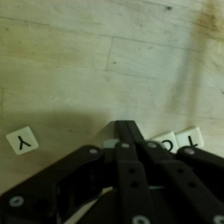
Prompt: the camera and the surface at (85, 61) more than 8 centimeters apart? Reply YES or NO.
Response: YES

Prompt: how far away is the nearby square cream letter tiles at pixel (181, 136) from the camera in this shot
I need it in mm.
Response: roughly 185 millimeters

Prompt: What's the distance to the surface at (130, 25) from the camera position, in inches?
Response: roughly 5.9 inches

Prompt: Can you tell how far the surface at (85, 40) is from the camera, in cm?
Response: roughly 14.9 centimeters

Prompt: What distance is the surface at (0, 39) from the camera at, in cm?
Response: roughly 14.0 centimeters

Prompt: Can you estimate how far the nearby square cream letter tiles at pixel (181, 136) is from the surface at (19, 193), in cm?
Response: roughly 13.4 centimeters

